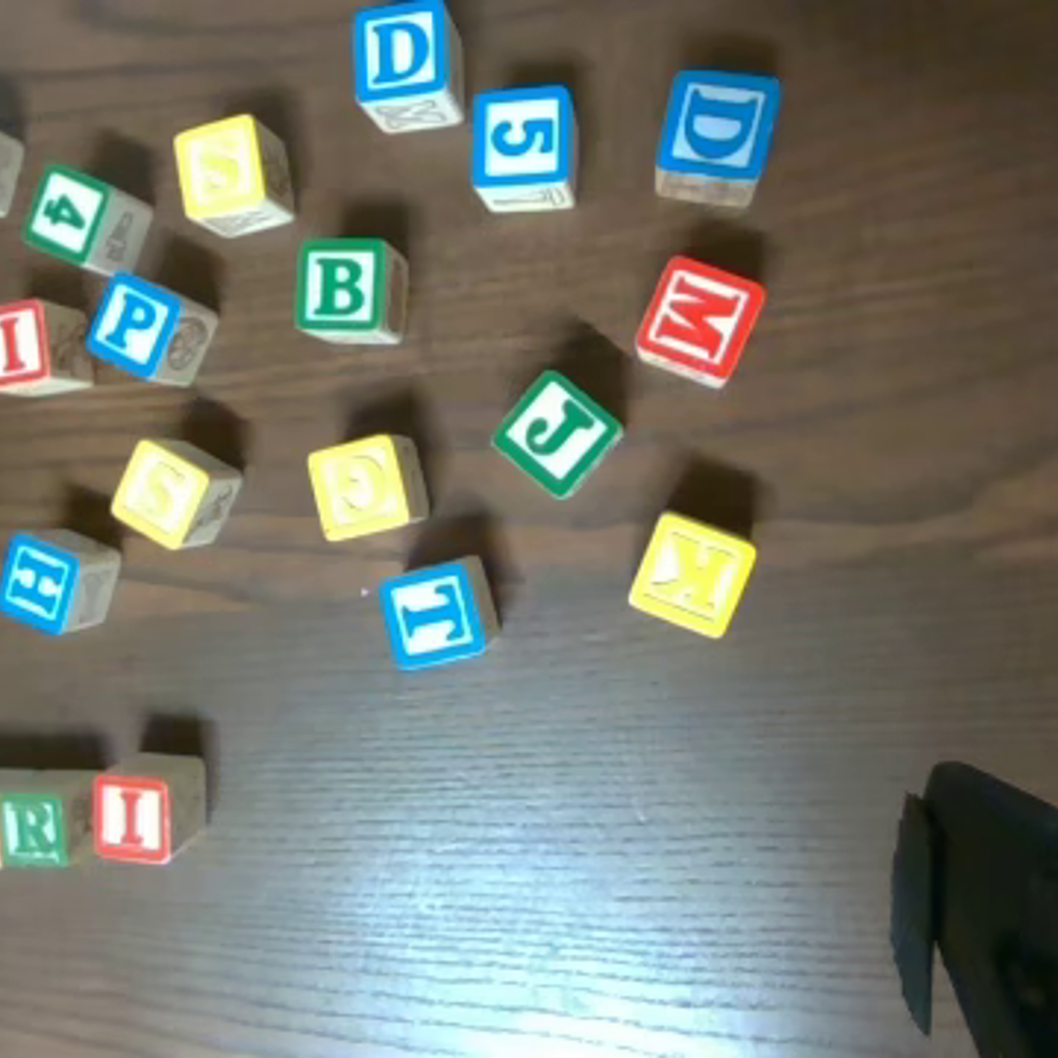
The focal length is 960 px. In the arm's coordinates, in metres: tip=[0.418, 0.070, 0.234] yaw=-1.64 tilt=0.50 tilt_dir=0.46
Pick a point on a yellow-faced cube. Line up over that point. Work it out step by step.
Yellow-faced cube: at (177, 495)
Going straight down, the gripper lands at: (591, 628)
Error right in the image ≈ -0.141 m
Error up in the image ≈ 0.044 m
Image right, in the arm's axes = (cos(yaw), sin(yaw)) = (cos(-1.64), sin(-1.64)) = (-0.069, -0.998)
Image up, in the arm's axes = (-sin(yaw), cos(yaw)) = (0.998, -0.069)
Move = error right * image right + error up * image up = -0.141 * (-0.069, -0.998) + 0.044 * (0.998, -0.069) = (0.054, 0.138) m
New position = tip + move = (0.418, 0.070) + (0.054, 0.138) = (0.472, 0.208) m
Distance to move = sqrt(0.054^2 + 0.138^2) = 0.148 m
Lined up to begin with (within 0.02 m)? 0.148 >= 0.02, so no
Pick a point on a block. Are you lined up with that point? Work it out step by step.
Block: at (697, 559)
Going straight down, the gripper lands at: (591, 628)
Error right in the image ≈ 0.034 m
Error up in the image ≈ 0.024 m
Image right, in the arm's axes = (cos(yaw), sin(yaw)) = (cos(-1.64), sin(-1.64)) = (-0.069, -0.998)
Image up, in the arm's axes = (-sin(yaw), cos(yaw)) = (0.998, -0.069)
Move = error right * image right + error up * image up = 0.034 * (-0.069, -0.998) + 0.024 * (0.998, -0.069) = (0.022, -0.036) m
New position = tip + move = (0.418, 0.070) + (0.022, -0.036) = (0.440, 0.034) m
Distance to move = sqrt(0.022^2 + (-0.036)^2) = 0.042 m
Lined up (within 0.02 m)? 0.042 >= 0.02, so no
